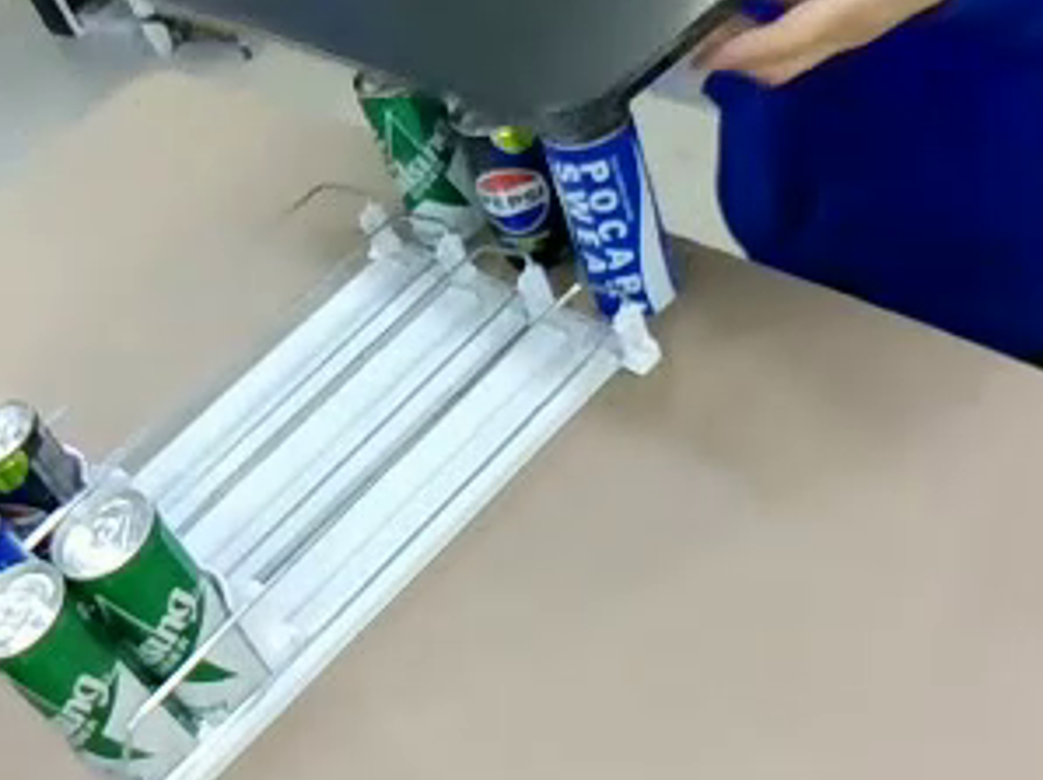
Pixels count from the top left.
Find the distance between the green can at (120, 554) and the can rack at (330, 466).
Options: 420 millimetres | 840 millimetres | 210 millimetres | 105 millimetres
210 millimetres

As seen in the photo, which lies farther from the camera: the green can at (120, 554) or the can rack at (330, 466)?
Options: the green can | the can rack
the can rack

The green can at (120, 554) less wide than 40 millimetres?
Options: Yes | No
No

